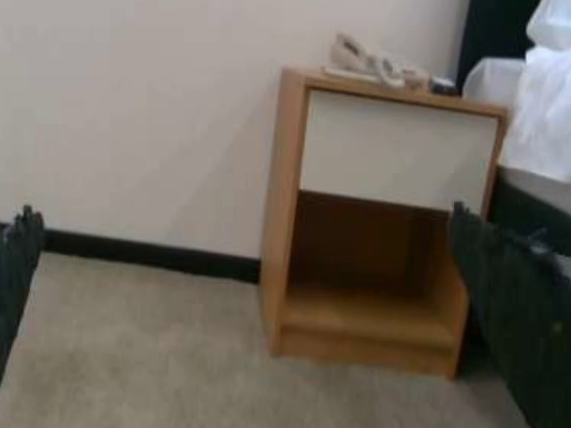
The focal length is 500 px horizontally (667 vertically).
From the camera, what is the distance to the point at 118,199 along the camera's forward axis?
1.24 meters

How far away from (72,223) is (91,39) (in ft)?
1.17

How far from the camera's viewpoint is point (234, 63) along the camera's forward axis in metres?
1.22

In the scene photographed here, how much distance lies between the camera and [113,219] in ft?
4.11

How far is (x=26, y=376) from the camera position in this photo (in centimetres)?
82.1

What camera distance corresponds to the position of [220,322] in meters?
1.13

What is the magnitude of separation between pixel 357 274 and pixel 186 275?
0.44 metres

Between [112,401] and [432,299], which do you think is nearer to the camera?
[112,401]

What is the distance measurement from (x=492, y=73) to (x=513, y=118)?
0.16 meters

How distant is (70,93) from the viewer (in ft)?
3.84

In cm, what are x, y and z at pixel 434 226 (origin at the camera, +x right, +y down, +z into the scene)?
(33.2, 2.3, 120.4)

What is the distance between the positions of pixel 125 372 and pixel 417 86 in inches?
28.40

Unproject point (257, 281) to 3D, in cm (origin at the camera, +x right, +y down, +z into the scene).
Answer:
(-7.7, 13.4, 133.3)

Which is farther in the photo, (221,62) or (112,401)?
(221,62)

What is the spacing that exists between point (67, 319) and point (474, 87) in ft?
3.16

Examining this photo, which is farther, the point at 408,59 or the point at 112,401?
the point at 408,59

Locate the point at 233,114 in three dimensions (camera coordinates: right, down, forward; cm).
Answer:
(-13.3, -18.6, 124.3)

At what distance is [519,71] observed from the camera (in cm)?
106.3

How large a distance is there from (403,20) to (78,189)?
861 mm

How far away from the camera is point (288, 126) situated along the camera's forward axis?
3.491 feet

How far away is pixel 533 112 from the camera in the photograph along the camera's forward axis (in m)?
0.96
